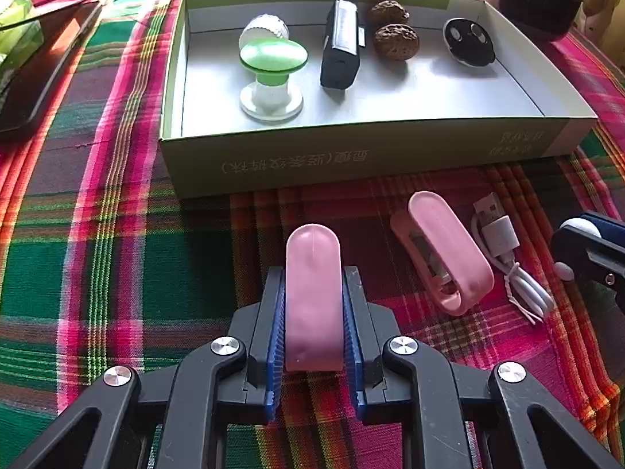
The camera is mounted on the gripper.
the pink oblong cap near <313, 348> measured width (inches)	0.7
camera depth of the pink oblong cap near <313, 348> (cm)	9.5
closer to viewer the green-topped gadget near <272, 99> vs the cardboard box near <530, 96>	green-topped gadget
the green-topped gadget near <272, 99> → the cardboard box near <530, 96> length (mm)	190
